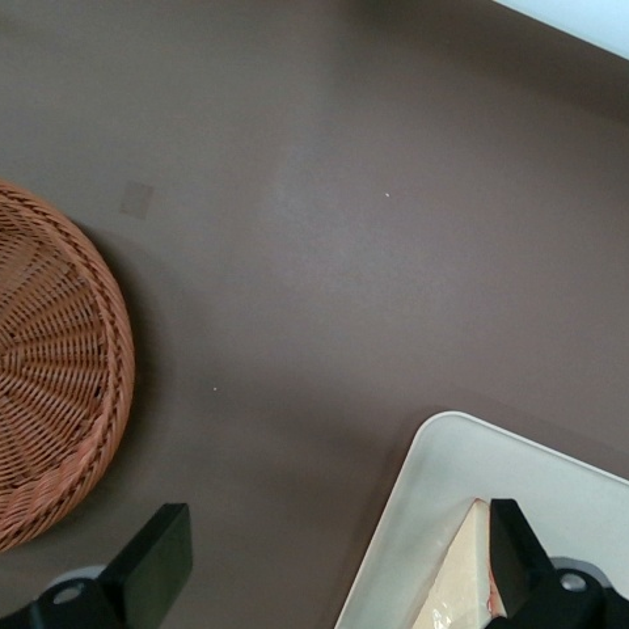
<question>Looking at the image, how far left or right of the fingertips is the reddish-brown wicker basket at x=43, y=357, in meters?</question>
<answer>left 0.261 meters</answer>
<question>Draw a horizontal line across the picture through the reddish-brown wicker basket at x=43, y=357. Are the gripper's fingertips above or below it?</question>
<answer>below</answer>
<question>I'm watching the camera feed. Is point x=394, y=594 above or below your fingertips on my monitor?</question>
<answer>below</answer>
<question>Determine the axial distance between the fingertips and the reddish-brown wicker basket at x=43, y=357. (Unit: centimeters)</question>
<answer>25.7 centimeters</answer>
